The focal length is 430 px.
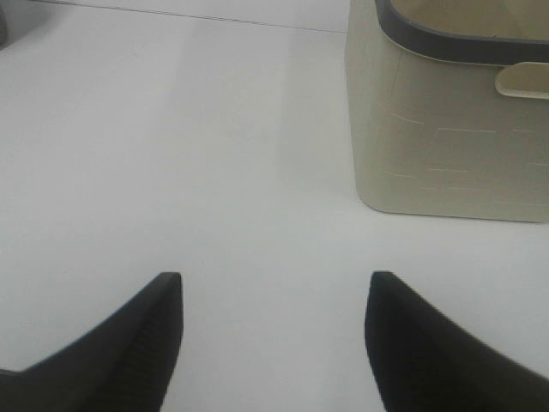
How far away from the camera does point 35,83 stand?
1.870ft

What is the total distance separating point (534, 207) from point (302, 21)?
1.496 ft

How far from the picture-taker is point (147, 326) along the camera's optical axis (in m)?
0.090

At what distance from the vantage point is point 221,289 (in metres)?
0.389

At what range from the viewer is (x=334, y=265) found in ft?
1.344

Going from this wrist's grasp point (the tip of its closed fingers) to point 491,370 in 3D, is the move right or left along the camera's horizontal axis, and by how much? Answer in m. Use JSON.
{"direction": "right", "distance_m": 0.036}

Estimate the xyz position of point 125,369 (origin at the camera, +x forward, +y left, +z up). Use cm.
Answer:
(7.7, 2.7, -3.2)

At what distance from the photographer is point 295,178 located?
480 millimetres

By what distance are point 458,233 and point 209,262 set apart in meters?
0.252

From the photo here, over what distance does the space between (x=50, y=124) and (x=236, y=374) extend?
0.373 metres

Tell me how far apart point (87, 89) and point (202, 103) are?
0.153 meters

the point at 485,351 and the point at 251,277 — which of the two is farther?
the point at 251,277

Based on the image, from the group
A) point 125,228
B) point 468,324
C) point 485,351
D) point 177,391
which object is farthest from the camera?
point 125,228

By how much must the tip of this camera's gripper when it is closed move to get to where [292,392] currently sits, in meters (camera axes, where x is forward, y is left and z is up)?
(0.215, -0.013, -0.125)

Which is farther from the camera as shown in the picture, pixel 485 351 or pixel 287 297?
pixel 287 297

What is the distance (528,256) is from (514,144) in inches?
5.25

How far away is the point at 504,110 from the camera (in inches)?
12.91

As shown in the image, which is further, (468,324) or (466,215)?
(466,215)

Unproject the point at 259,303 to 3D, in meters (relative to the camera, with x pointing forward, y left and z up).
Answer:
(0.382, 0.014, -0.100)

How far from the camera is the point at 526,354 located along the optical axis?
0.361 m

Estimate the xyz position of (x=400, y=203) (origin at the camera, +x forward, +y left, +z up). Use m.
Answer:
(0.435, -0.127, -0.013)

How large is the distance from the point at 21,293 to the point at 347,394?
11.39 inches

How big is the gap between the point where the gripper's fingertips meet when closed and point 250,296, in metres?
0.274

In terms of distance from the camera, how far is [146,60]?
61.5 cm

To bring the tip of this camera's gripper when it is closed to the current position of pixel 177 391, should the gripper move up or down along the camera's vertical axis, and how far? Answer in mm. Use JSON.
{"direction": "down", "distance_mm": 123}

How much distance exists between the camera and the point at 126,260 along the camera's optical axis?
404 millimetres

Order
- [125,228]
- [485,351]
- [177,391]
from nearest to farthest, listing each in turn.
[485,351] → [177,391] → [125,228]
